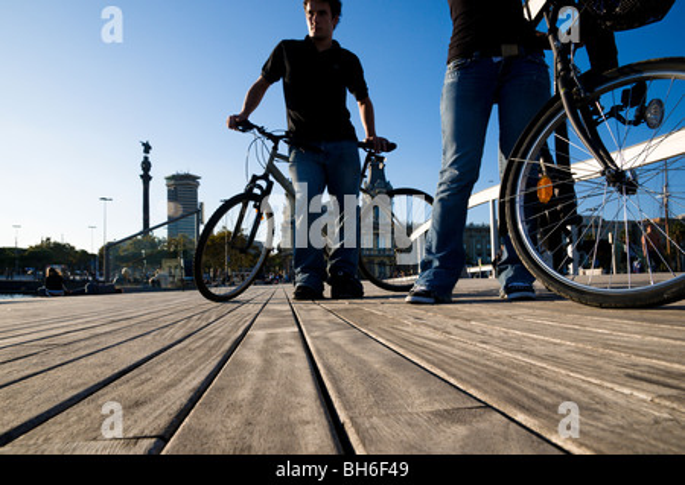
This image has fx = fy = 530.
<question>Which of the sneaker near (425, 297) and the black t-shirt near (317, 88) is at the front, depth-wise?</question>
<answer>the sneaker</answer>
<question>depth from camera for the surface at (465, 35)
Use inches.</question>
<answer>about 90.8in</answer>
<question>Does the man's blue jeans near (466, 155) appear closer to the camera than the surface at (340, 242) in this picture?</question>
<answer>yes</answer>
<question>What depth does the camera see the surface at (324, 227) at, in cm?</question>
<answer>about 314.5cm</answer>
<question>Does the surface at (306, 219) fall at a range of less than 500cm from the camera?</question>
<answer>yes</answer>
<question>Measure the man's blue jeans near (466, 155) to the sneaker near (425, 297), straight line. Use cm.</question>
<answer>about 63.9cm</answer>
